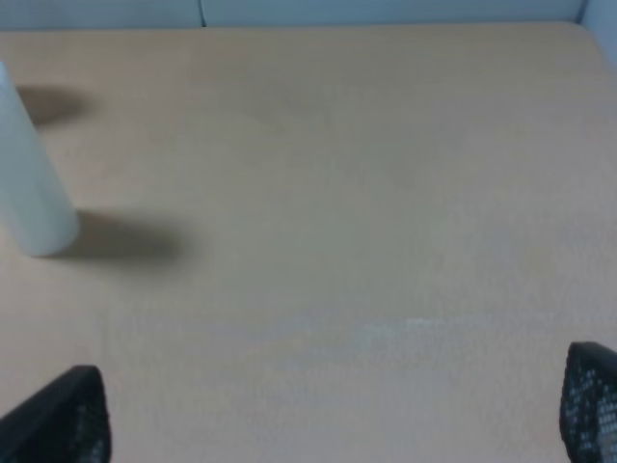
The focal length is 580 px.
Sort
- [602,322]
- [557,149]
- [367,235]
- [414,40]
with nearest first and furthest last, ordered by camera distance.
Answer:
[602,322] < [367,235] < [557,149] < [414,40]

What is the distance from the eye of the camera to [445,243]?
1.462ft

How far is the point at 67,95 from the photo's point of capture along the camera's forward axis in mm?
583

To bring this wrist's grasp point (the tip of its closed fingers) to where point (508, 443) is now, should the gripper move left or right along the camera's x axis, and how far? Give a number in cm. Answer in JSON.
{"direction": "right", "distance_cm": 11.3}

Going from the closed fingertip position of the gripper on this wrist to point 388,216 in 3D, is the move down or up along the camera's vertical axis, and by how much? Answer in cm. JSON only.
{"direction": "up", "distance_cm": 4.5}

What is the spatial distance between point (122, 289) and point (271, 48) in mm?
335

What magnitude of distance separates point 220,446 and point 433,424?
127 mm

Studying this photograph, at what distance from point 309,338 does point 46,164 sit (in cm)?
21.7

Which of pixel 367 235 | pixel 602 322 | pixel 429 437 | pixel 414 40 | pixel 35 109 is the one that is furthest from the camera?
pixel 414 40

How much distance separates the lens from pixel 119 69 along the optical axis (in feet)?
2.01

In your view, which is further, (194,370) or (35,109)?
(35,109)

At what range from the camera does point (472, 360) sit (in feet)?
1.24

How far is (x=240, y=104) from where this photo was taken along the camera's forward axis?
56.7cm

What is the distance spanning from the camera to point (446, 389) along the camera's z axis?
366 millimetres

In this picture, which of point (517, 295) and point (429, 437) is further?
point (517, 295)

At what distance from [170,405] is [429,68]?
42.3 centimetres

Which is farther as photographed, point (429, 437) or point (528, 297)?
point (528, 297)

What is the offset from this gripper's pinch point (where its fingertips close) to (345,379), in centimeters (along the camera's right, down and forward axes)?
(2.0, 6.2, 25.2)

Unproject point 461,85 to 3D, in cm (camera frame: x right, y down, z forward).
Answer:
(15.4, -14.9, 58.2)

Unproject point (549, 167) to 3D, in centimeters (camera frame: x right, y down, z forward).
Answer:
(20.8, -5.7, 49.9)

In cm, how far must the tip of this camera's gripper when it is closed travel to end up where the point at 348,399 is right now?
25.4

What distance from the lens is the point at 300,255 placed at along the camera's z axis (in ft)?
1.44

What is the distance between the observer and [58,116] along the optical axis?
0.56 m

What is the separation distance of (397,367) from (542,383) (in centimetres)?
9.0

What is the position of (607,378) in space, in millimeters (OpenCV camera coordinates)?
(55, 26, 108)

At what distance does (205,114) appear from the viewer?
55.8 centimetres

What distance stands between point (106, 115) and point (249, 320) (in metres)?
0.28
